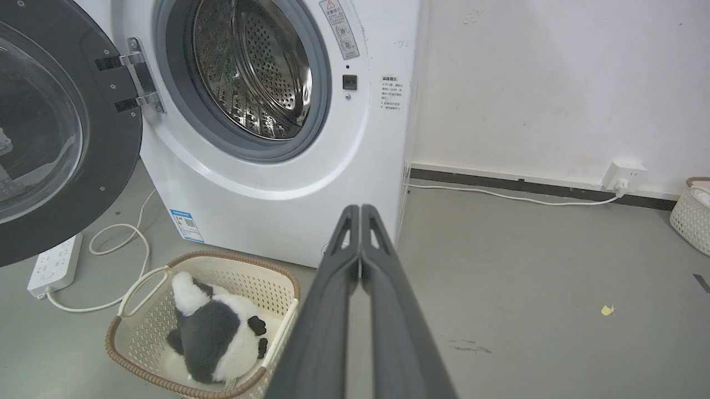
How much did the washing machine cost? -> Can't tell from the photo.
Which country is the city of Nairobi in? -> Kenya.
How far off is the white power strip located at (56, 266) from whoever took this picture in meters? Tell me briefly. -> Maybe 0.702 m.
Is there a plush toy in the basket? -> Yes, there is.
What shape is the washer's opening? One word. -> Round
